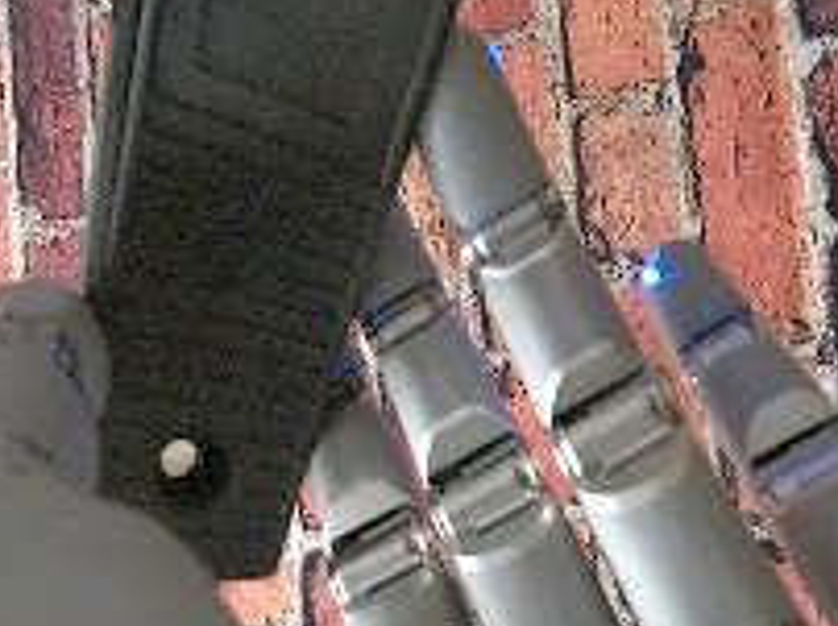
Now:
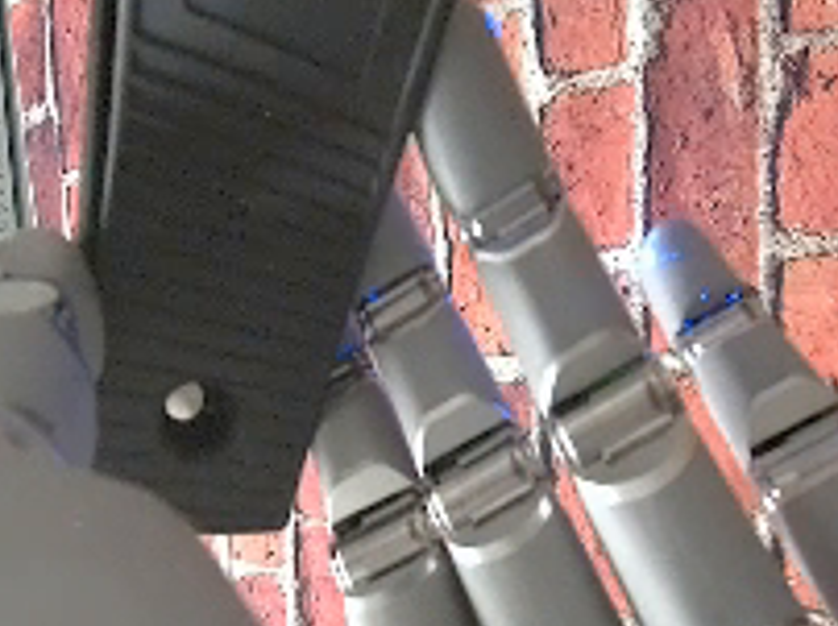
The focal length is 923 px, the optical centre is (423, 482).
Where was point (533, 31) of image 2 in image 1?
hidden
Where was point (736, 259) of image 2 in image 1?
hidden
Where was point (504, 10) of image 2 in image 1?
hidden
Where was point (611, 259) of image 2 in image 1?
hidden
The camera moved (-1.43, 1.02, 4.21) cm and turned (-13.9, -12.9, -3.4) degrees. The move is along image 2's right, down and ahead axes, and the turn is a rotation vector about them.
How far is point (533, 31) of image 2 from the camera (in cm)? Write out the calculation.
Match in image 1: hidden, so can't triangulate
Depth by eye: about 55.0 cm
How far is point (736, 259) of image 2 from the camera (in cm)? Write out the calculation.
Match in image 1: hidden, so can't triangulate
Depth by eye: about 50.8 cm
